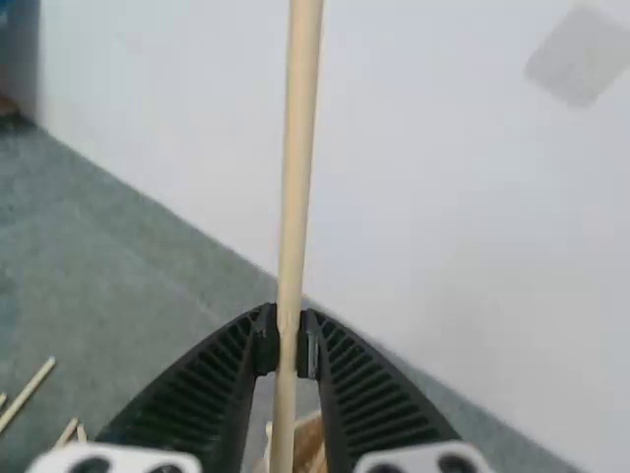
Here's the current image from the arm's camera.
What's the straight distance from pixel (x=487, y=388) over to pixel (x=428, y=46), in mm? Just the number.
375
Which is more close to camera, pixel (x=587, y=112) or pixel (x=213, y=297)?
pixel (x=587, y=112)
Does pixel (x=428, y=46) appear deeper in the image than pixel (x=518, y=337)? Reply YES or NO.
NO.
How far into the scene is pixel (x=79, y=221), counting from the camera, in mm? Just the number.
507
